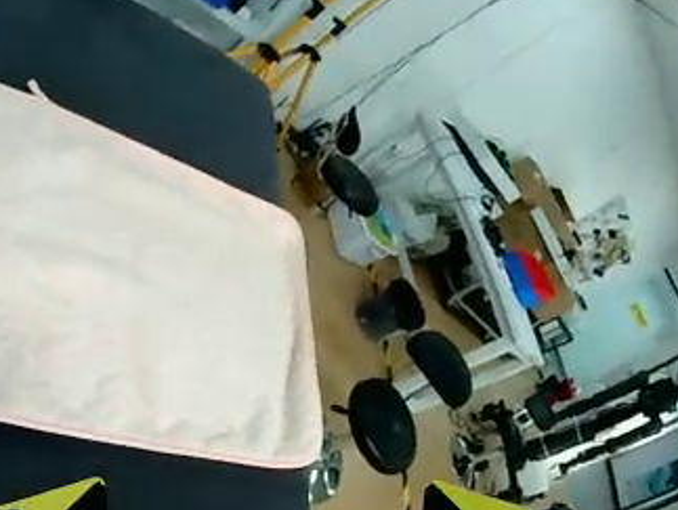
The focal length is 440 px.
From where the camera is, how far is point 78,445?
245mm

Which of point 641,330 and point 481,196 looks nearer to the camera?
point 481,196

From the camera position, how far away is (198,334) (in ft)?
1.258

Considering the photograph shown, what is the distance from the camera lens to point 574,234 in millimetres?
2856

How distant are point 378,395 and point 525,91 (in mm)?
1985

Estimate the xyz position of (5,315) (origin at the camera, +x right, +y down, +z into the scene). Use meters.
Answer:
(-0.237, 0.034, 0.250)

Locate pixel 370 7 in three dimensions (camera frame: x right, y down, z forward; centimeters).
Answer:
(17.9, -112.6, 177.7)

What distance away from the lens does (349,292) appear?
1.965 m

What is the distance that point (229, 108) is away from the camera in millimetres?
661

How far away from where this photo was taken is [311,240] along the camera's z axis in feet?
6.511

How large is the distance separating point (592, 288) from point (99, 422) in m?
4.149

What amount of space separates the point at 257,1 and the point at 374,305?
4.717 feet

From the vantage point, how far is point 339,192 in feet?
4.952

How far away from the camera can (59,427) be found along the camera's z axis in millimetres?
236

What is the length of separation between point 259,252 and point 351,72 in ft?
6.285

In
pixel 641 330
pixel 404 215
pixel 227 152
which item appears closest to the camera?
pixel 227 152

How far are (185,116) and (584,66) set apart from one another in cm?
246.7

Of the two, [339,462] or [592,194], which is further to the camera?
[592,194]

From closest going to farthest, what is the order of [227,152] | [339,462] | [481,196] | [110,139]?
[110,139], [227,152], [339,462], [481,196]

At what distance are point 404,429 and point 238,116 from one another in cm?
96.4

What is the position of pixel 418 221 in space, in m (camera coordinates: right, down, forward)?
(0.444, -0.195, 2.443)

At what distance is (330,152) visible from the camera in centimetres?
154.5

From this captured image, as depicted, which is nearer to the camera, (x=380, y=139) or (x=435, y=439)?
(x=435, y=439)
